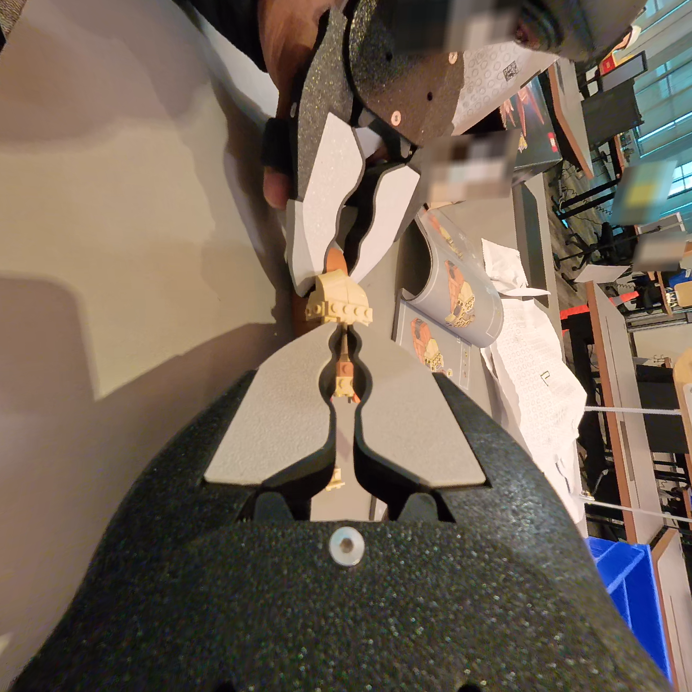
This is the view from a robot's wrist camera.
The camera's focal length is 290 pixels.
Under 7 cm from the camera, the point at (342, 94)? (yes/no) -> No.
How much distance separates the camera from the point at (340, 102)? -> 13.4 cm.
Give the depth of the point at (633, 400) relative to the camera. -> 161.9 cm.
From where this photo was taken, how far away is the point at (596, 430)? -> 143.0 cm.
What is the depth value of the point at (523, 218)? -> 54.6 cm.
